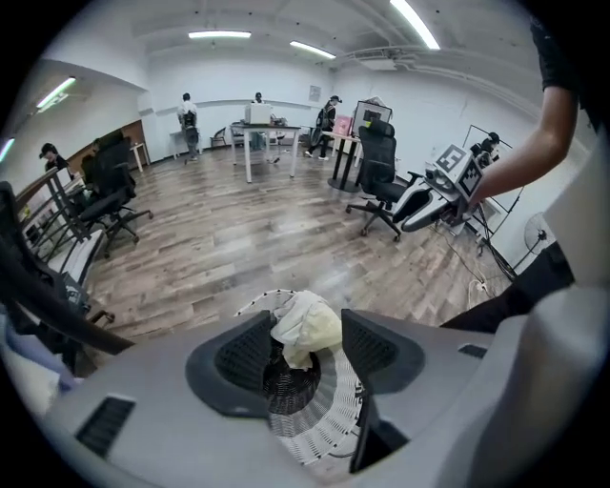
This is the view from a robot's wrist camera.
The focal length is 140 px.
more remote of the point at (412, 197) and the point at (171, 270) ... point at (171, 270)
sensor-to-point at (416, 260) distance (mm) ... 1154
the point at (424, 154) depth from viewpoint (mm) ... 2344
